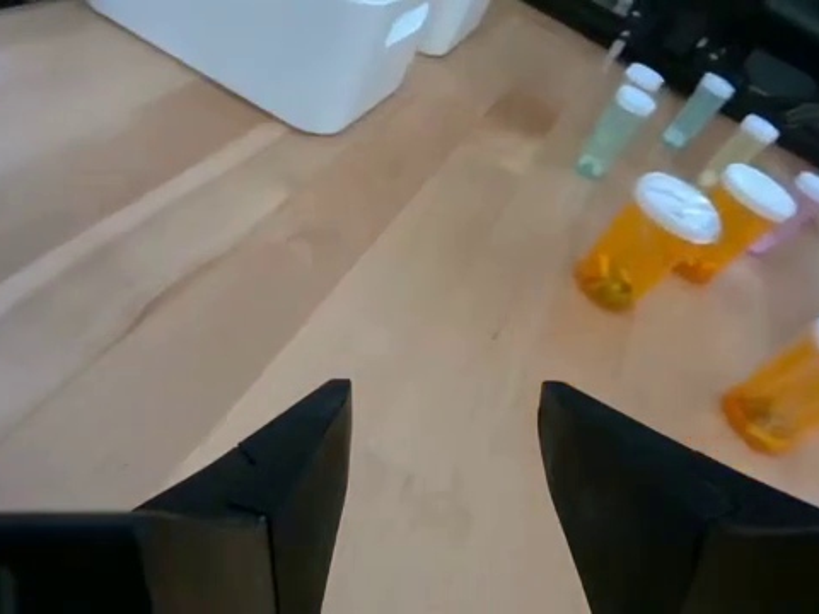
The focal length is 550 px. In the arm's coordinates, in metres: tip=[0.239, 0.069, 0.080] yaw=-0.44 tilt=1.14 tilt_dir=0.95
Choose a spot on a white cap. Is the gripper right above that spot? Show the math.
White cap: pixel (673, 202)
Where the gripper would land: (327, 560)
Error right in the image ≈ 0.139 m
Error up in the image ≈ 0.160 m
Image right, in the arm's axes = (cos(yaw), sin(yaw)) = (cos(-0.44), sin(-0.44)) = (0.905, -0.426)
Image up, in the arm's axes = (-sin(yaw), cos(yaw)) = (0.426, 0.905)
Move = error right * image right + error up * image up = 0.139 * (0.905, -0.426) + 0.160 * (0.426, 0.905) = (0.194, 0.086) m
Goal = tip + move = (0.239, 0.069) + (0.194, 0.086) = (0.433, 0.155) m
Length of the move = sqrt(0.194^2 + 0.086^2) = 0.212 m
Lined up (within 0.02 m)? 0.212 >= 0.02, so no
